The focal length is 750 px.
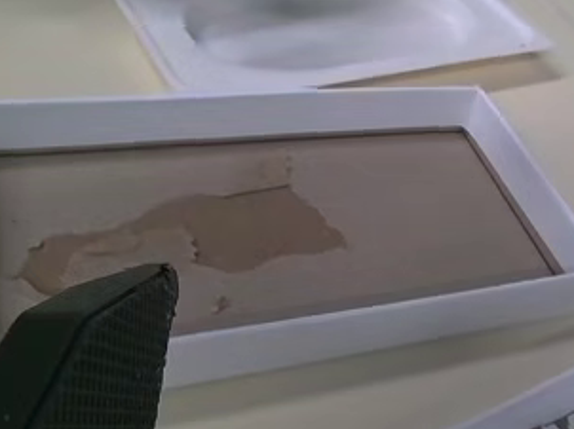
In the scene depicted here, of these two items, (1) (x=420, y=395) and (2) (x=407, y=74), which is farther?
(2) (x=407, y=74)

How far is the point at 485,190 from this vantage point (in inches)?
10.19

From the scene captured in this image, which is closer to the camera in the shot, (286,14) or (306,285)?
(306,285)

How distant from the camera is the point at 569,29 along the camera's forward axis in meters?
0.35

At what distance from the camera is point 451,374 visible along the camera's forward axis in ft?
0.66

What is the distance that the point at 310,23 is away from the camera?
0.32 m

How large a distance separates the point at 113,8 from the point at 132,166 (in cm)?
9.4

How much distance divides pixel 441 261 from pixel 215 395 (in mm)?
84

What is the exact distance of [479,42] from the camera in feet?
1.08

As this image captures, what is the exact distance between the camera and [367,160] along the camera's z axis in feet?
0.86

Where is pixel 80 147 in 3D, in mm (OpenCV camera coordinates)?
(-65, -21, 246)

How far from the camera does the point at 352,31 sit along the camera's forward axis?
12.57 inches

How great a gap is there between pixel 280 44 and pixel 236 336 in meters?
0.15

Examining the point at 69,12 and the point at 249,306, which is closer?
the point at 249,306

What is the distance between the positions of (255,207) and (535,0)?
0.693 feet

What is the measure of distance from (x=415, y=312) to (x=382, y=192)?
0.06 metres

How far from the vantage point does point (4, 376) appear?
0.07 meters

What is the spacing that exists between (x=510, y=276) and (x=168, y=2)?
7.06 inches

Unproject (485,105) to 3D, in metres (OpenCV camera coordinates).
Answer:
(0.074, -0.041, 0.274)

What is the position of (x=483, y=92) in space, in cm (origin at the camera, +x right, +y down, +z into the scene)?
(7.4, -4.6, 27.7)

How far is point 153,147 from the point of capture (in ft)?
0.83
